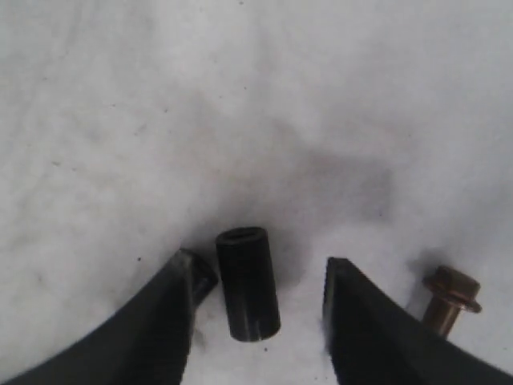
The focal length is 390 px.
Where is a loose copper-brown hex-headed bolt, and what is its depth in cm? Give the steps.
Pixel: (449, 299)
Endpoints: (451, 329), (453, 268)
Size in pixels = sqrt((453 - 451)^2 + (329 - 268)^2) = 61 px
True size: about 2.2 cm
Distance = focal length * true size / size in pixels = 390 * 2.2 / 61 = 14.1 cm
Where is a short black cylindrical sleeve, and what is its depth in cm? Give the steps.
Pixel: (247, 282)
Endpoints: (239, 227), (256, 341)
Size in pixels = sqrt((256 - 239)^2 + (341 - 227)^2) = 115 px
True size: about 3.8 cm
Distance = focal length * true size / size in pixels = 390 * 3.8 / 115 = 12.9 cm
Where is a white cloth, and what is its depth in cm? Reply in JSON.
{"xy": [241, 96], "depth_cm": 14.0}
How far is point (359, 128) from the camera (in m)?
0.146
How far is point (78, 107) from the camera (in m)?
0.134
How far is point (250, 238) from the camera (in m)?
0.132
